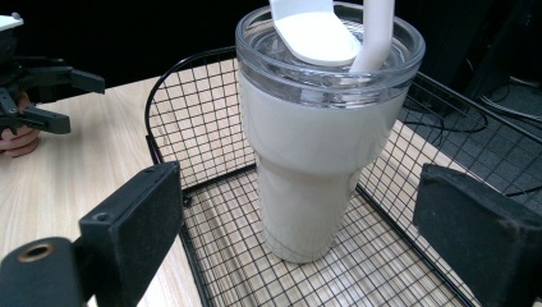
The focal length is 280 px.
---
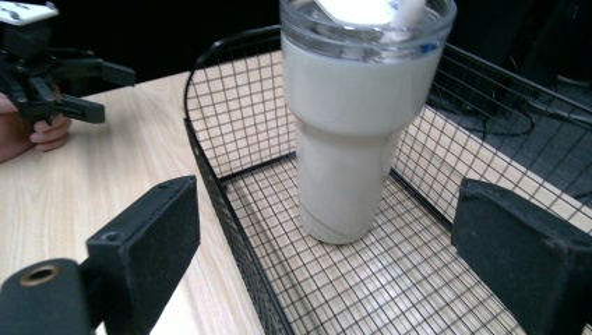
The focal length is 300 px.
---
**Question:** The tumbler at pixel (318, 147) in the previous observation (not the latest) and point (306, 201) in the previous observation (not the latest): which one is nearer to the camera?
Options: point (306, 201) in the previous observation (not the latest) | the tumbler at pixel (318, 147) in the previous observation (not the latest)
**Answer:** the tumbler at pixel (318, 147) in the previous observation (not the latest)

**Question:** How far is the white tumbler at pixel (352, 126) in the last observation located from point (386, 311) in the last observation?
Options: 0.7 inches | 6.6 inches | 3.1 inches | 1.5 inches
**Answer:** 6.6 inches

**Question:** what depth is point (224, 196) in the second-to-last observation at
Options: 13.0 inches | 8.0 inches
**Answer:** 13.0 inches

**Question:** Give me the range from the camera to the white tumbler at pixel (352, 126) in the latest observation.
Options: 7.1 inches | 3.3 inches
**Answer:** 7.1 inches

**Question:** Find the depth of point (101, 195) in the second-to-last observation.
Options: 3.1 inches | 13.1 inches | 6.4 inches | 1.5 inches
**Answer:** 13.1 inches

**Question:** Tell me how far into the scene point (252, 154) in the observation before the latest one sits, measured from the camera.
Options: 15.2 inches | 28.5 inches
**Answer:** 15.2 inches

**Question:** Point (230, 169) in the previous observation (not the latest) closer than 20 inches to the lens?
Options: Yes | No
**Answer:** Yes

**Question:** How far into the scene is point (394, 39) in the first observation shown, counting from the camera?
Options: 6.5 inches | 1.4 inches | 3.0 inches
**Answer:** 6.5 inches

